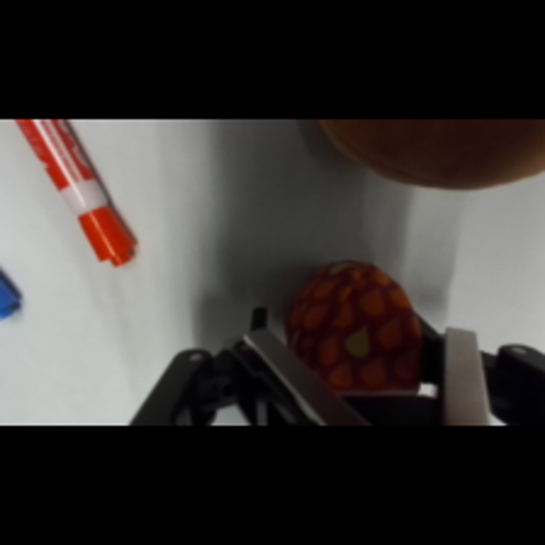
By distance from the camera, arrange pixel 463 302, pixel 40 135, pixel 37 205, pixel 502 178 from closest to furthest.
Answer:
1. pixel 502 178
2. pixel 40 135
3. pixel 37 205
4. pixel 463 302

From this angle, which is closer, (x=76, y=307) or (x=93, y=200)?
(x=93, y=200)

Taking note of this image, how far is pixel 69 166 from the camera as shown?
13.2cm

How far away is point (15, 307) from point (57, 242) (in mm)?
44

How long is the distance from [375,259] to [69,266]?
0.164m

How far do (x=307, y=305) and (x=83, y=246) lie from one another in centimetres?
12.0

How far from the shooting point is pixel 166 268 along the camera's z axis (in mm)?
158

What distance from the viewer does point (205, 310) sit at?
165 mm

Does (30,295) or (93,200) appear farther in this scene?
(30,295)

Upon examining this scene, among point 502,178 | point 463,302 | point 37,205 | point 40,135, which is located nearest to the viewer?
point 502,178

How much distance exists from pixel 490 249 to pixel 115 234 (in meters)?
0.197

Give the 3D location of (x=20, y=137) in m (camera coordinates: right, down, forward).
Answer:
(-0.119, -0.066, 0.139)

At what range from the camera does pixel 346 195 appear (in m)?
0.151

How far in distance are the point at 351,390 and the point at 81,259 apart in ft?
0.485

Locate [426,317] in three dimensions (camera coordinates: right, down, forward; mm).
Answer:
(89, 24, 171)

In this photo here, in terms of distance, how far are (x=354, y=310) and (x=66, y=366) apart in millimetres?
167

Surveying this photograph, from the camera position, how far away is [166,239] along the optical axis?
154mm

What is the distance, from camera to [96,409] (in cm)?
18.1

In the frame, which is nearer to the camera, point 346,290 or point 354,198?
point 346,290

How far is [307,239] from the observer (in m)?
0.157

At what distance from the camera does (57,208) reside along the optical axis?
5.82 inches

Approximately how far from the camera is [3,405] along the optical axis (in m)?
0.178

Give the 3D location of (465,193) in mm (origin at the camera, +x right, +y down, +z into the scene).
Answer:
(100, -43, 153)
